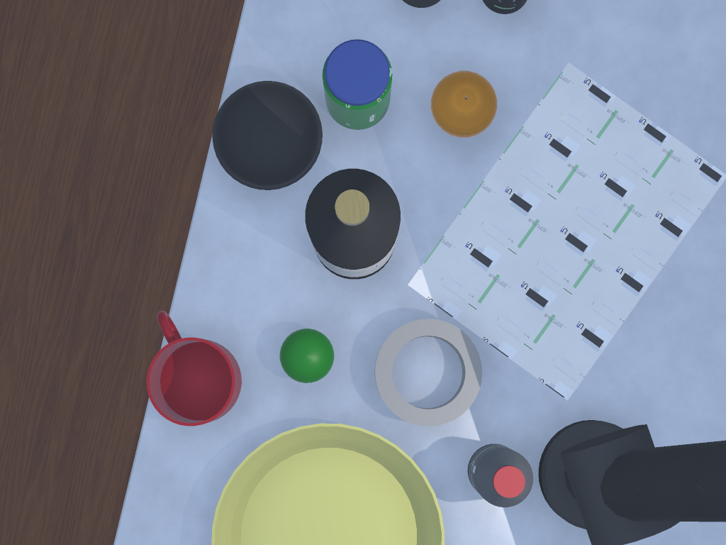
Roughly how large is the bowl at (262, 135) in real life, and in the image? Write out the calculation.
Physical span ≈ 11.5 cm
Opposite edges: (213, 135), (322, 135)
Span in pixels = 322 − 213 = 109 px
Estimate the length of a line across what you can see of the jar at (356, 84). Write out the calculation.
Physical span ≈ 6.6 cm
Opposite edges: (323, 84), (391, 84)
Span in pixels = 391 − 323 = 68 px
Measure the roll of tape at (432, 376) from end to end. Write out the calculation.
Physical span ≈ 11.0 cm
Opposite edges: (390, 334), (466, 410)
Span in pixels = √((466 − 390)² + (410 − 334)²) = 107 px
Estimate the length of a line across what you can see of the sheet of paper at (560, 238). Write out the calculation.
Physical span ≈ 29.7 cm
Opposite edges: (487, 342), (647, 118)
Span in pixels = √((647 − 487)² + (342 − 118)²) = 275 px
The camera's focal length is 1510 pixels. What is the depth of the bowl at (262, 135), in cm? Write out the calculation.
Depth = focal length × physical span / span in pixels = 1510 × 11.5 / 109 = 159.3 cm
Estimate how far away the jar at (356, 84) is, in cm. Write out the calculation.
Depth = focal length × physical span / span in pixels = 1510 × 6.6 / 68 = 146.6 cm
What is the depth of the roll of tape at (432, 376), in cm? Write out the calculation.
Depth = focal length × physical span / span in pixels = 1510 × 11.0 / 107 = 155.2 cm
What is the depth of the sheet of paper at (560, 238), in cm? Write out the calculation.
Depth = focal length × physical span / span in pixels = 1510 × 29.7 / 275 = 163.1 cm
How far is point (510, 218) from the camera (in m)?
1.619
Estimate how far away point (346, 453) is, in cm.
159.8
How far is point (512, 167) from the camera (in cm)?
162.2
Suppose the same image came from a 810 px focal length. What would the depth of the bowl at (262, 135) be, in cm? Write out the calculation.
Depth = focal length × physical span / span in pixels = 810 × 11.5 / 109 = 85.5 cm
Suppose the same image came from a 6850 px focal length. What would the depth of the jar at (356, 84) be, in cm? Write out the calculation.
Depth = focal length × physical span / span in pixels = 6850 × 6.6 / 68 = 664.9 cm
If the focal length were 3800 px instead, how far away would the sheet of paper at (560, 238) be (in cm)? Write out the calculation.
Depth = focal length × physical span / span in pixels = 3800 × 29.7 / 275 = 410.4 cm
